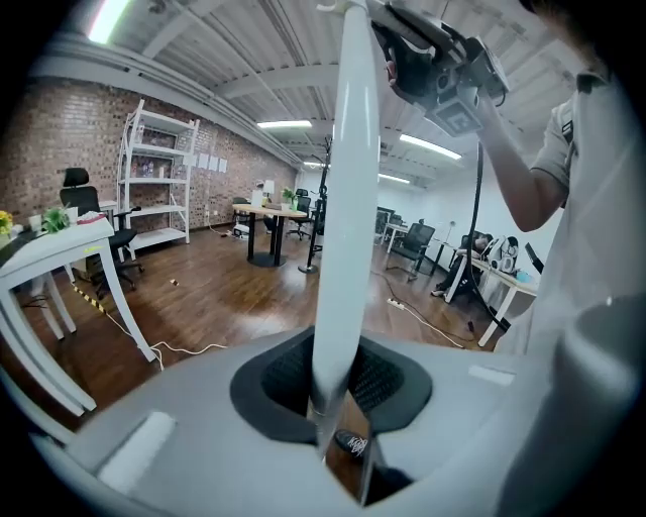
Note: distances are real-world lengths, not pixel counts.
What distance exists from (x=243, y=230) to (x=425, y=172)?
5.80 meters

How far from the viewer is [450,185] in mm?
3499

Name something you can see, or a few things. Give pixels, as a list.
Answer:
- pole (338, 201)

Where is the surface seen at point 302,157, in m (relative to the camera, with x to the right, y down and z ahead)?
(-0.834, -3.643, 5.113)

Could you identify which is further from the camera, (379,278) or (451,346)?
(379,278)

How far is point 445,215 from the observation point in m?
3.70

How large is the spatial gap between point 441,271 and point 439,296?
6.396 feet

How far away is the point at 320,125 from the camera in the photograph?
10.032ft

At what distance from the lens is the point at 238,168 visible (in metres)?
3.42

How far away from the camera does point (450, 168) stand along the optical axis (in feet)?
11.27

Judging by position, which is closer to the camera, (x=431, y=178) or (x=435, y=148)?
(x=435, y=148)

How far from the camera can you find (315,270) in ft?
7.13

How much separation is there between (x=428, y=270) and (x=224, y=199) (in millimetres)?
5375

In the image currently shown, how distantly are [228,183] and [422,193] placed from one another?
6335 millimetres

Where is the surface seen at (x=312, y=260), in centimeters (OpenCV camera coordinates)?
(-20.4, 9.8, 253.6)

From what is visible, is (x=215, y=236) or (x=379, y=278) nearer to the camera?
(x=379, y=278)

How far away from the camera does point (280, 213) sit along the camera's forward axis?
1623mm

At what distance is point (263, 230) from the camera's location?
381.8 cm
